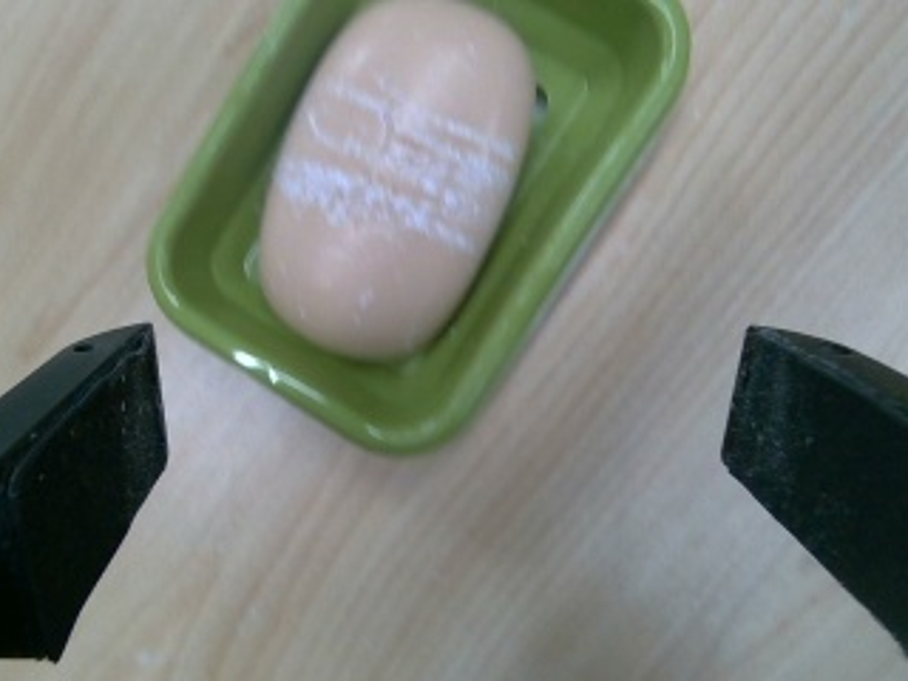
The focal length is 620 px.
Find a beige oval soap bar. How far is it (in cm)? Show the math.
Pixel: (404, 148)
Endpoints: (287, 132), (500, 218)
Size in the image = sqrt((500 - 287)^2 + (218 - 132)^2) = 230 px
Physical size: about 5.5 cm
Depth = focal length * physical size / size in the image = 620 * 5.5 / 230 = 14.8 cm
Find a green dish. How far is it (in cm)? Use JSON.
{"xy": [608, 46], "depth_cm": 14.9}
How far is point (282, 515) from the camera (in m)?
0.189
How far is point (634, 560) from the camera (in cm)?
17.7
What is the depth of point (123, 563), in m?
0.197
